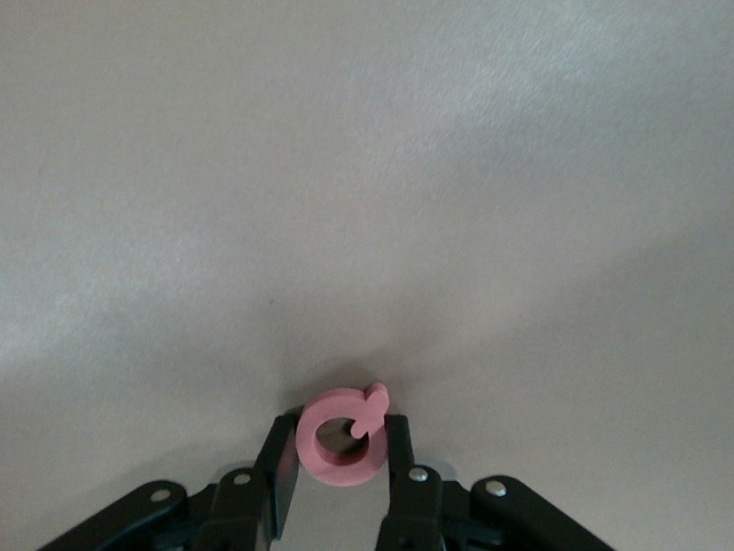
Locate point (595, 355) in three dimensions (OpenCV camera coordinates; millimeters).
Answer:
(80, 27, 156)

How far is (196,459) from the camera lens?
0.533 feet

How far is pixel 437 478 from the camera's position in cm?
11.4

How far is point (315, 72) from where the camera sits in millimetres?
145

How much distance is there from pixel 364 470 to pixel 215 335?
0.229 ft

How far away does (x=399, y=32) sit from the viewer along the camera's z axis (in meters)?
0.14

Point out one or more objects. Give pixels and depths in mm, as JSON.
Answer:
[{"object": "red letter", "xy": [340, 436], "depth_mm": 159}]

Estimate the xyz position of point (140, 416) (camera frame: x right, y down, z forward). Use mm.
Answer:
(-84, 51, 161)

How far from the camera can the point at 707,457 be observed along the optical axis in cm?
16.0

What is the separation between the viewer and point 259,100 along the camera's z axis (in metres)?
0.15

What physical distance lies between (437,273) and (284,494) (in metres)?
0.09

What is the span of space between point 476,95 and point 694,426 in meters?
0.14

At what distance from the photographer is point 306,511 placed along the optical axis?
6.48 inches

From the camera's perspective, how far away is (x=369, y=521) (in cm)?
16.5

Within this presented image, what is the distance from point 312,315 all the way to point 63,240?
9.0cm
